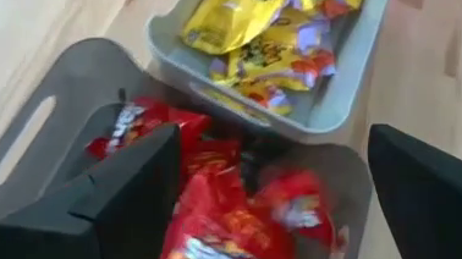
Which way should I jog the tool to line it up with the crinkled red packet at (x=291, y=194), left or right? Return JSON.
Answer: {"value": "right"}
The yellow candy packet at (x=238, y=9) is on the left or the right of the end effector? Return JSON.
Answer: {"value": "left"}
vertical offset, wrist-cam image, gripper line to the crinkled red packet at (x=291, y=194)
[centimetres] Return JSON. Positive means down.
Answer: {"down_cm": 8.8}
